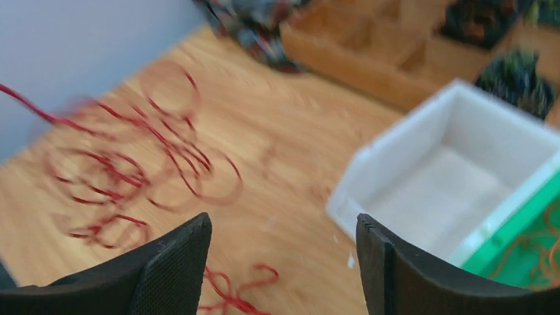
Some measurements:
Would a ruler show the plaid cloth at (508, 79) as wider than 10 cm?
No
